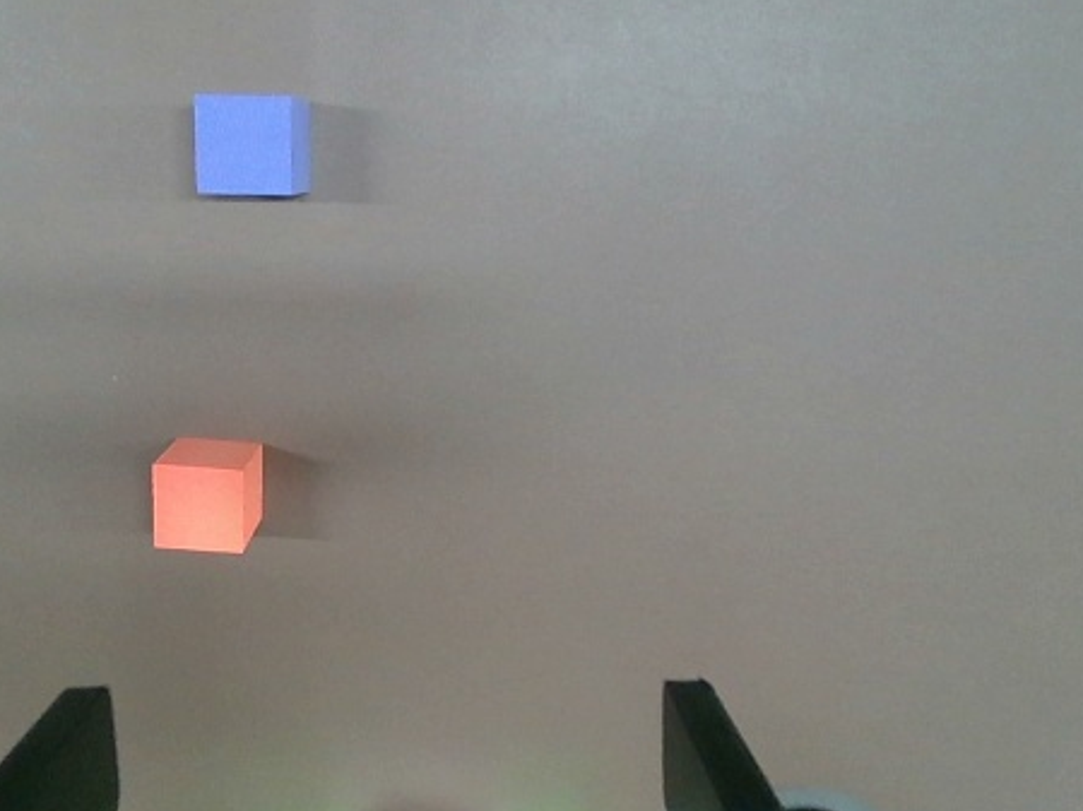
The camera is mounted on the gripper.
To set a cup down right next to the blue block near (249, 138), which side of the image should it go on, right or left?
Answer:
left
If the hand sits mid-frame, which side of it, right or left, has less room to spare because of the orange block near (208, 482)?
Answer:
left
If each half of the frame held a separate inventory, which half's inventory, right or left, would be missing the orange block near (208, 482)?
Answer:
right
